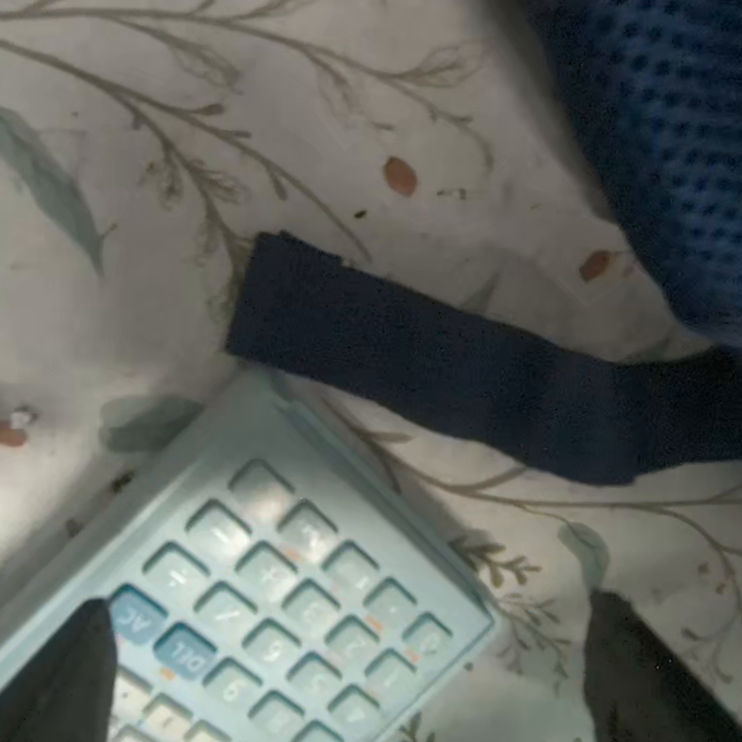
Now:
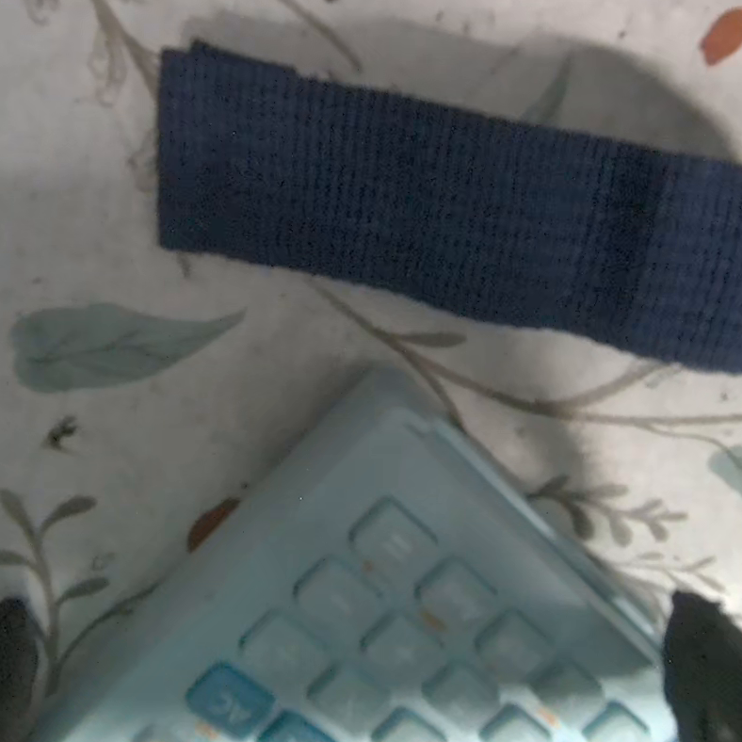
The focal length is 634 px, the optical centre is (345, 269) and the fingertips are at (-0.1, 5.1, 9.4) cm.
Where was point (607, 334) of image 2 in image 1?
[509, 449]
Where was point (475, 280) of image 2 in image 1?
[429, 409]
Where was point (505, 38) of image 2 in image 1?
[462, 251]
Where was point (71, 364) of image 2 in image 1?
[139, 434]
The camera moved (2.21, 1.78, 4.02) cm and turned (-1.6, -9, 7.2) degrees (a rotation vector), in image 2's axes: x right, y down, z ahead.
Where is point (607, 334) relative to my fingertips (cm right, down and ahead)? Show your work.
Same point in image 1: (509, 449)
Lens distortion: small, but non-square pixels can throw off triangulation
Depth ≈ 8.0 cm
Right of the camera = (x − centre x) × depth ÷ focal length = (607 − 345) × 8.0 ÷ 634 = 3.3 cm
Down from the camera = (y − centre y) × depth ÷ focal length = (334 − 269) × 8.0 ÷ 634 = 0.8 cm
Offset = (right, down, depth) − fingertips = (3.3, 0.8, 8.0) − (-0.1, 5.1, 9.4) = (3.4, -4.3, -1.4) cm
Between the fingers? no
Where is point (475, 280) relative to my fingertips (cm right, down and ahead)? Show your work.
Same point in image 1: (429, 409)
Lens distortion: small, but non-square pixels can throw off triangulation
Depth ≈ 8.0 cm
Right of the camera = (x − centre x) × depth ÷ focal length = (475 − 345) × 8.0 ÷ 634 = 1.6 cm
Down from the camera = (y − centre y) × depth ÷ focal length = (280 − 269) × 8.0 ÷ 634 = 0.1 cm
Offset = (right, down, depth) − fingertips = (1.6, 0.1, 8.0) − (-0.1, 5.1, 9.4) = (1.7, -5.0, -1.4) cm
Between the fingers? no
